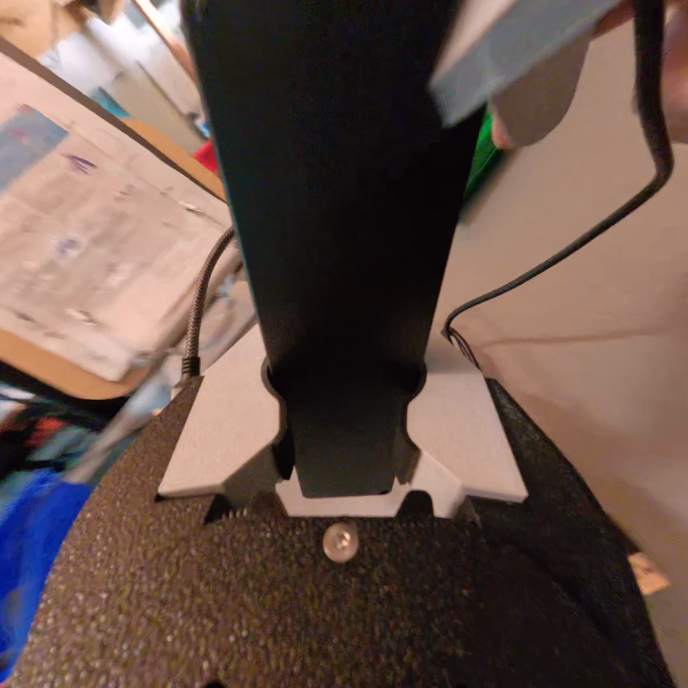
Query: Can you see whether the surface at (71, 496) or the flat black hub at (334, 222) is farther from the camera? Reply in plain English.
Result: The farther one is the surface at (71, 496).
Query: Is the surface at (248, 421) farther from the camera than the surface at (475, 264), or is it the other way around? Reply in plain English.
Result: The surface at (475, 264) lies farther out.
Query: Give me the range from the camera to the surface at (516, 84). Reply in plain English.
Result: Close to 7.8 cm.
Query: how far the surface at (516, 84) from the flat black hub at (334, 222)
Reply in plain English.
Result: Roughly 6.9 cm.
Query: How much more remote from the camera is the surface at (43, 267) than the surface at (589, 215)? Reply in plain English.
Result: Roughly 8.6 cm.
